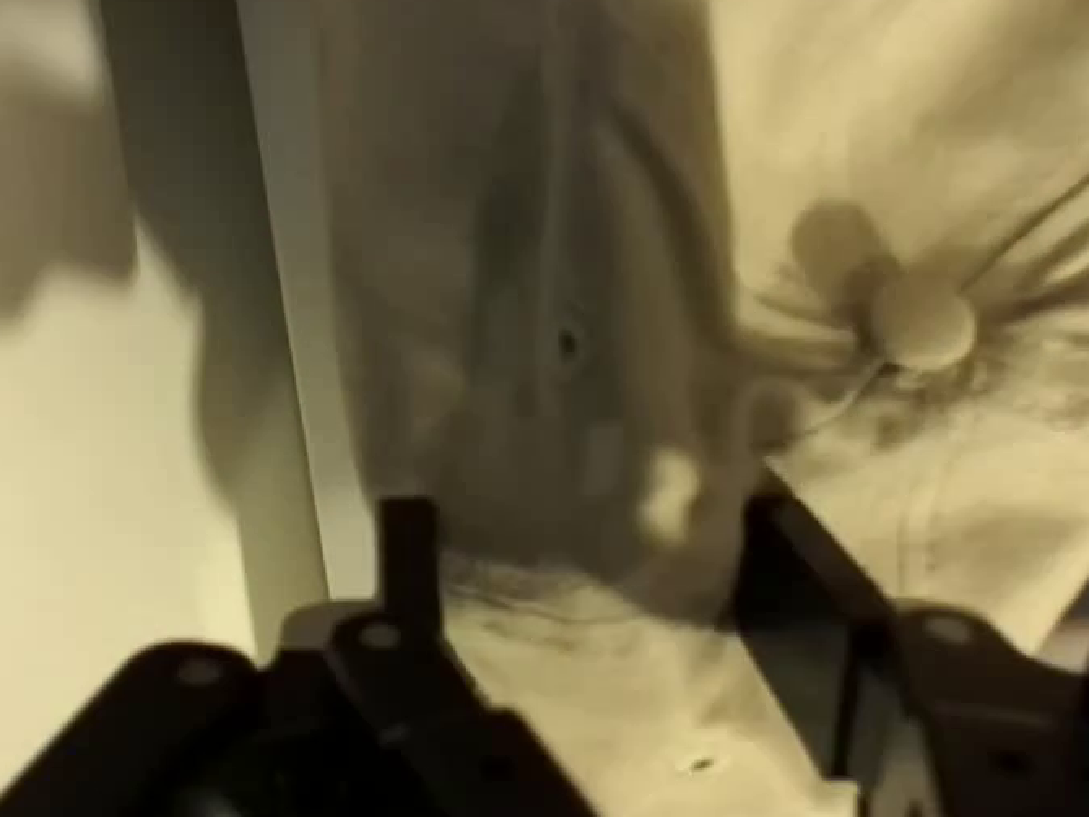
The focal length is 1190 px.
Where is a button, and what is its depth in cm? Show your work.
Position in the image: (922, 319)
Endpoints: (922, 275), (922, 371)
Size in pixels = 371 - 275 = 96 px
Physical size ≈ 1.3 cm
Distance = focal length * physical size / size in pixels = 1190 * 1.3 / 96 = 16.1 cm
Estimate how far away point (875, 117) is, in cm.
16.0
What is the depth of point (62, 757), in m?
0.105
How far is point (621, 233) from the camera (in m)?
0.152
